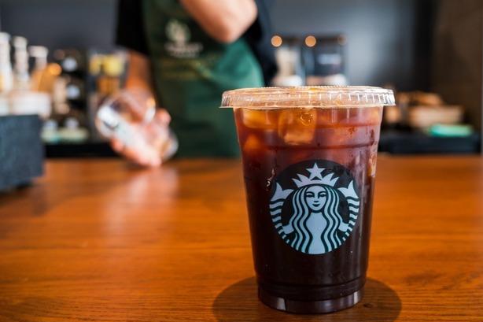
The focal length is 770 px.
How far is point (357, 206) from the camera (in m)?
0.473
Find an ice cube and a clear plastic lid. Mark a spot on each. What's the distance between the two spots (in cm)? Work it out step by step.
Ice cube: pixel (297, 125), depth: about 45.9 cm
Clear plastic lid: pixel (307, 97), depth: about 45.4 cm
Gap across the image: about 1.7 cm
Depth gap = 45.9 - 45.4 = 0.5 cm
Total distance = sqrt(gap across the image^2 + depth gap^2) = sqrt(1.7^2 + 0.5^2) = 1.8 cm
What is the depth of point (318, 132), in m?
0.459
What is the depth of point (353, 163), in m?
0.468
